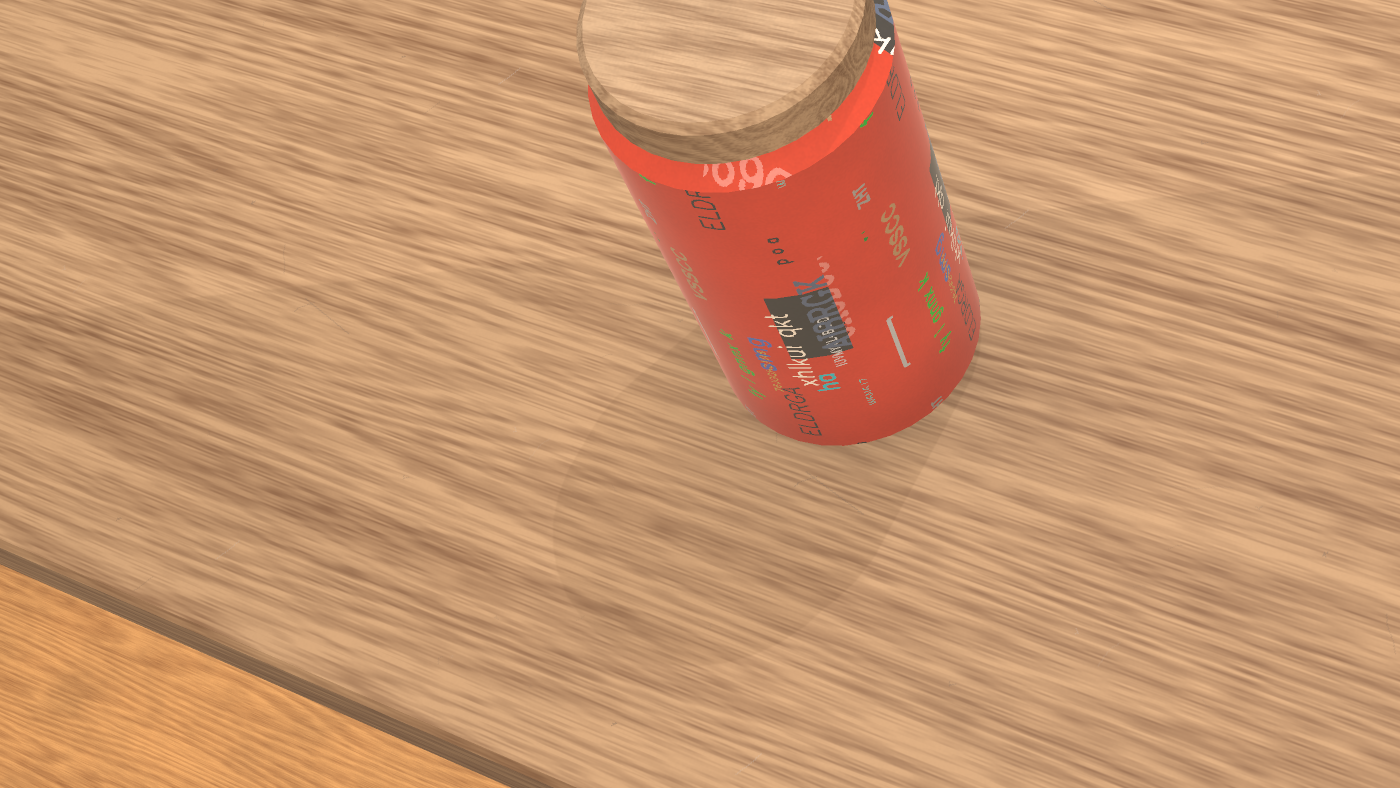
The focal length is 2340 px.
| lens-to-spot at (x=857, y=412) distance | 0.601 m. |
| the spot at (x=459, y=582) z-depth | 0.634 m. |
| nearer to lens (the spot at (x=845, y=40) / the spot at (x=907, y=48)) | The spot at (x=845, y=40). |
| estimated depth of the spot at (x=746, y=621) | 0.606 m. |
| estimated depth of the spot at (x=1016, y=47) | 0.670 m. |
